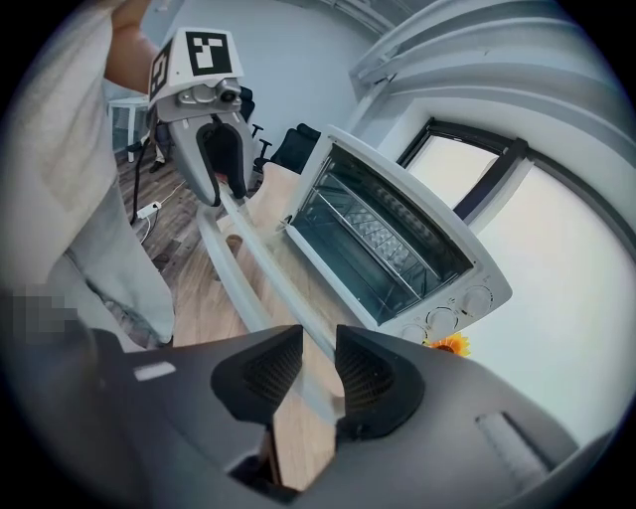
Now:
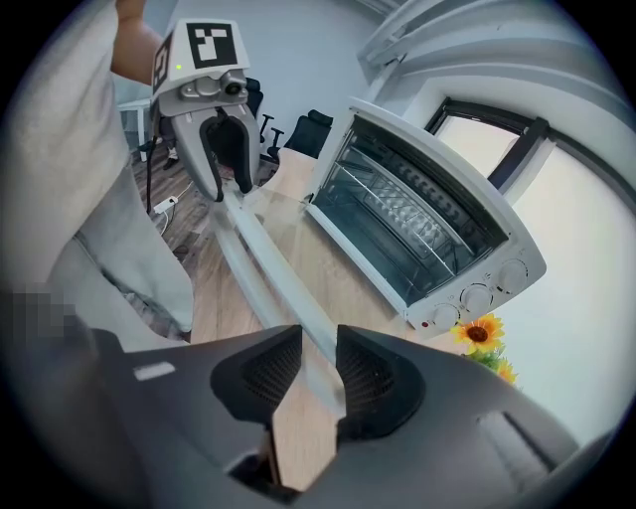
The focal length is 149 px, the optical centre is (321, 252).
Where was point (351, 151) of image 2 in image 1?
[328, 177]
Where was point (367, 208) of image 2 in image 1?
[345, 228]
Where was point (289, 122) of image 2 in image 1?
[278, 134]
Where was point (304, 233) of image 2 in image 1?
[282, 253]
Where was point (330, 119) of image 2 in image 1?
[318, 134]
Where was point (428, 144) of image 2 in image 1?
[398, 177]
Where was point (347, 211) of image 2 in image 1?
[325, 231]
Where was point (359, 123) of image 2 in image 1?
[337, 151]
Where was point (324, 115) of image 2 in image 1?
[312, 129]
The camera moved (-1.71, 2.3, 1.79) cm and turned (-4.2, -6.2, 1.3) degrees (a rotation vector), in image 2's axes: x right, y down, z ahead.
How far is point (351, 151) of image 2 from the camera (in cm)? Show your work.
In image 1: (328, 177)
Lens distortion: too large to triangulate
Depth by eye: about 28.4 cm
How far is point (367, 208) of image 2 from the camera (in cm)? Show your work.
In image 1: (345, 228)
Lens distortion: small
With the camera's turn undone = (345, 228) rotated by (4.2, 6.2, -1.3) degrees = (362, 215)
Shift in y = 215 - 208 = 7 px, too small to triangulate
Depth by eye: about 51.2 cm
